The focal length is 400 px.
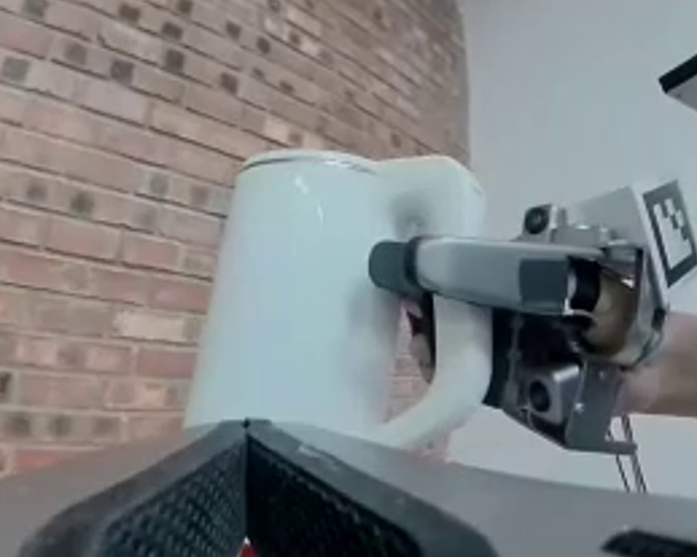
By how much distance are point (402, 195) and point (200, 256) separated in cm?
51.1

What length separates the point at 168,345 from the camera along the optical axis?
2.054 ft

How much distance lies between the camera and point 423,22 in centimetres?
122.5

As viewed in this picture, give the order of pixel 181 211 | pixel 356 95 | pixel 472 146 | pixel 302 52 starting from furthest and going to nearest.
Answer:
pixel 472 146 > pixel 356 95 > pixel 302 52 > pixel 181 211

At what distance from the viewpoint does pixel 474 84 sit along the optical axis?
1420 mm

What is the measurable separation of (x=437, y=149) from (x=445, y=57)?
37.2cm

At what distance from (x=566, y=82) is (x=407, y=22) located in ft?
1.793

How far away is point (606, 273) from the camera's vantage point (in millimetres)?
207

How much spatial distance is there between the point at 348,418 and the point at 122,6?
0.720m

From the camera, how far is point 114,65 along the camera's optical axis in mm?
526

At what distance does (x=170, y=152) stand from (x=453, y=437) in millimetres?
1215

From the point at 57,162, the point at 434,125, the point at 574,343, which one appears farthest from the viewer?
the point at 434,125

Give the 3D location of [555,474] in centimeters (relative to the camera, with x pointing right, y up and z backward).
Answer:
(61.1, -56.2, -113.3)

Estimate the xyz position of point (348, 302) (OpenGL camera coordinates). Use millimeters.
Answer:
(0, -14, -234)

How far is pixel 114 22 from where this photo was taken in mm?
517

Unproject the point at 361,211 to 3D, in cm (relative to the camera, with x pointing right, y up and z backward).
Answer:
(0.9, 4.0, -24.3)

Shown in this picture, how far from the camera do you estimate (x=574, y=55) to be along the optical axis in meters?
1.195

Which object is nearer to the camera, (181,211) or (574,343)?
(574,343)

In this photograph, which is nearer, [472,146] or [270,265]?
[270,265]

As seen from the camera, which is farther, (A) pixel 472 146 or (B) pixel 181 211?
(A) pixel 472 146

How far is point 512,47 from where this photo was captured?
1332 millimetres

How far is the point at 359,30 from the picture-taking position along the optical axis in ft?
3.208

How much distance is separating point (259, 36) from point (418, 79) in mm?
600
